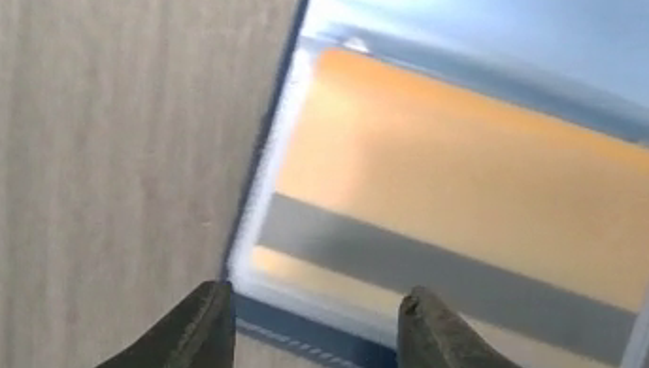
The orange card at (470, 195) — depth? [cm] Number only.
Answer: 18.3
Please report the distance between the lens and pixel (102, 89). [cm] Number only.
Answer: 21.1
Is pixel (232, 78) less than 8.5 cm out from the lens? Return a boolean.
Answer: false
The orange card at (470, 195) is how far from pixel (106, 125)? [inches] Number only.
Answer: 3.8
